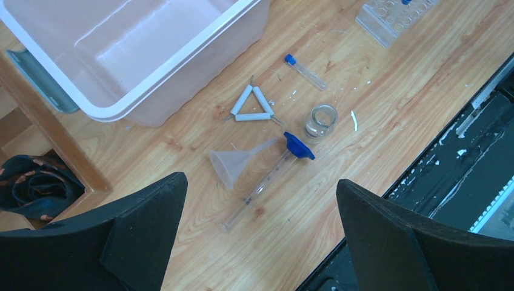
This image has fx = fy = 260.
- How far is it, along the gripper's heading, from the fingertips to the small vial at [304, 71], in mm? Number only.
= 295
- Give the straight-line distance between the funnel at [229, 160] and the tool tip. In mm, please. Number only.
= 225
- For the small vial at [304, 71], what's the left/right correction for the gripper, in mm? Number only. Positive means right.
= 66
